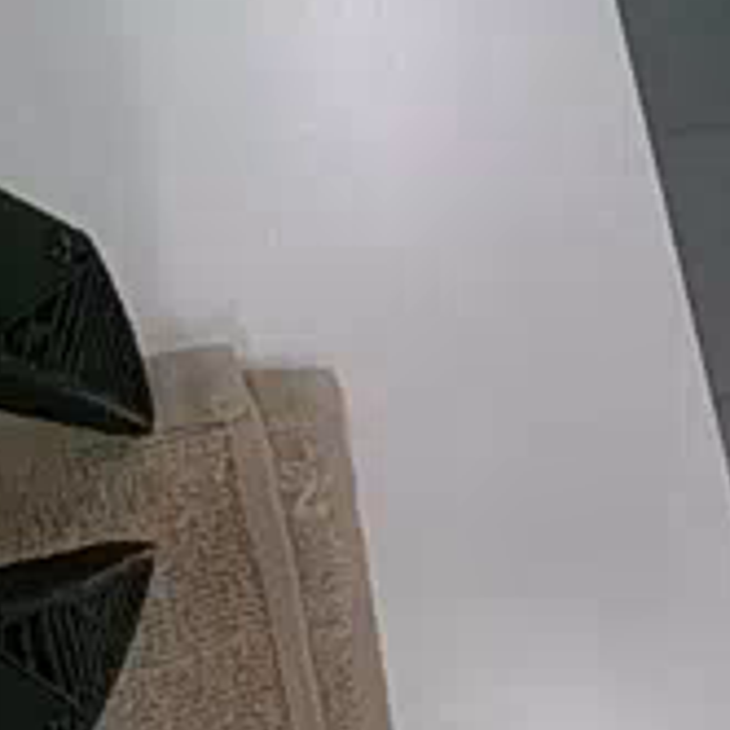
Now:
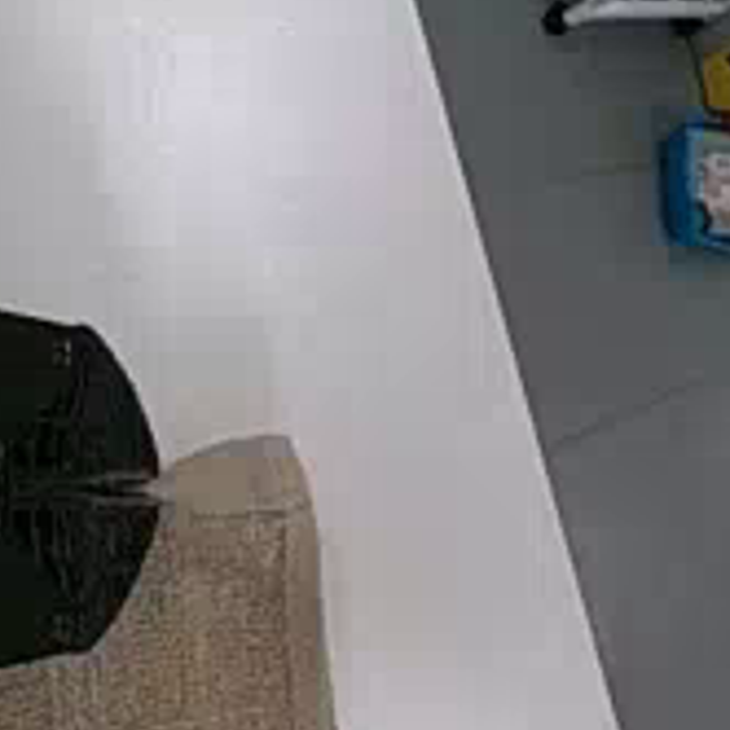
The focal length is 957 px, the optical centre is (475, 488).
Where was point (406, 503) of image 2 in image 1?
[566, 442]
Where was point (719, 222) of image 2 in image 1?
out of view
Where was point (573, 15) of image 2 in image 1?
out of view
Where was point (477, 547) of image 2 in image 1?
[640, 493]
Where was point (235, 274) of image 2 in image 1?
[393, 190]
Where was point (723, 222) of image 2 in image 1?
out of view
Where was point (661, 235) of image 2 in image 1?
out of view
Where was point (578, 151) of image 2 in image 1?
out of view
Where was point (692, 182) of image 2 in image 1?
out of view
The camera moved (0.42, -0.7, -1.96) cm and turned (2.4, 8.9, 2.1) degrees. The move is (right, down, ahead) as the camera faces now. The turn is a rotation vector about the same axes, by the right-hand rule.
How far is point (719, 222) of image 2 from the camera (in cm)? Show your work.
Match in image 1: out of view, so can't triangulate
Depth ≈ 174.8 cm
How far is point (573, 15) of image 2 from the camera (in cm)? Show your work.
Match in image 1: out of view, so can't triangulate
Depth ≈ 154.5 cm
